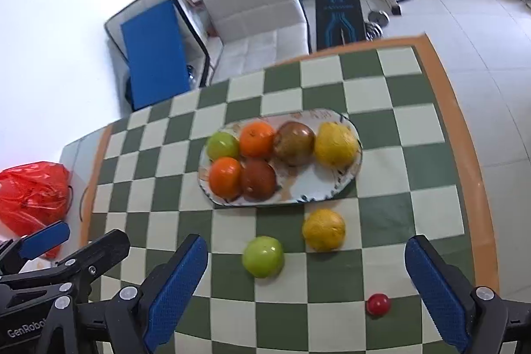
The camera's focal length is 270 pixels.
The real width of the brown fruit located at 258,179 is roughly 5cm.
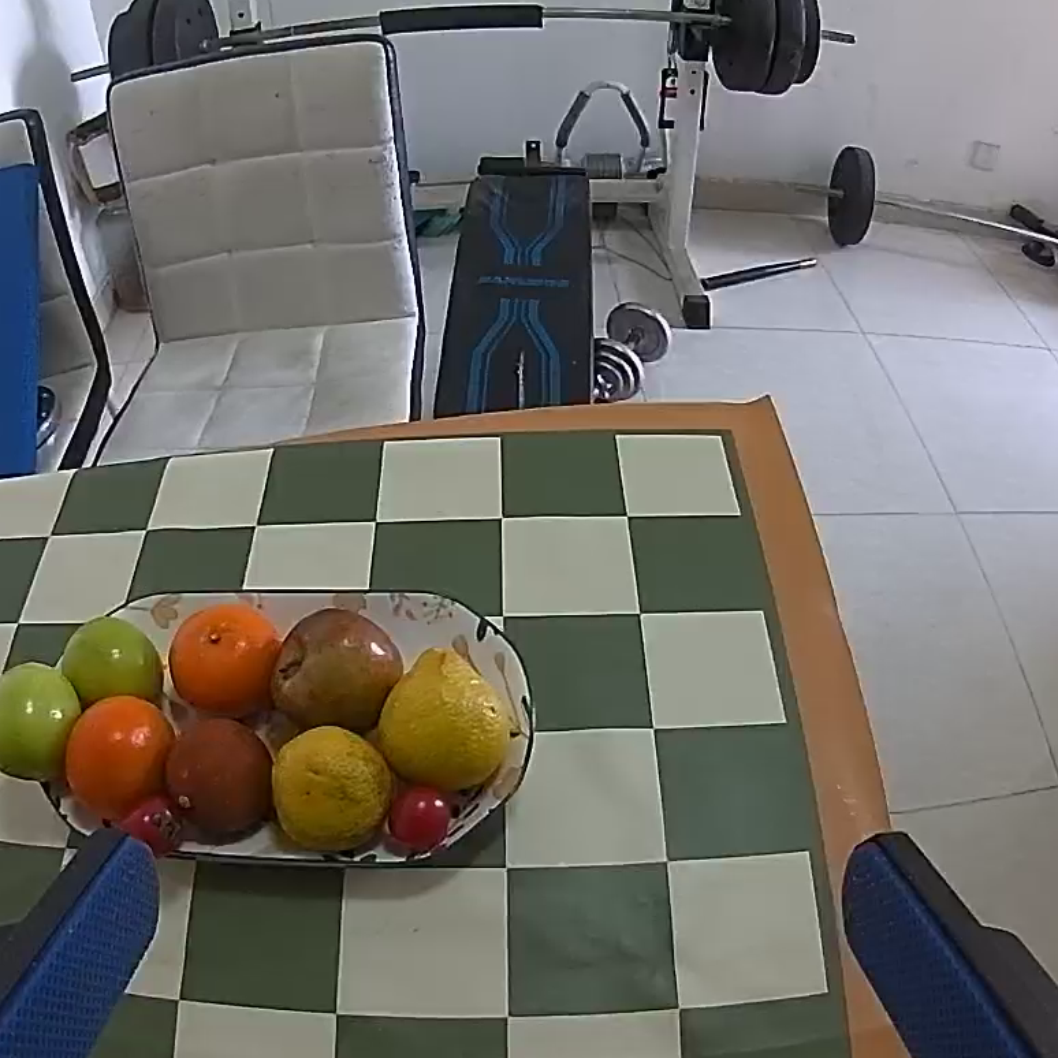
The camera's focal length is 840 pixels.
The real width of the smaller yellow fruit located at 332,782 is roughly 5cm.
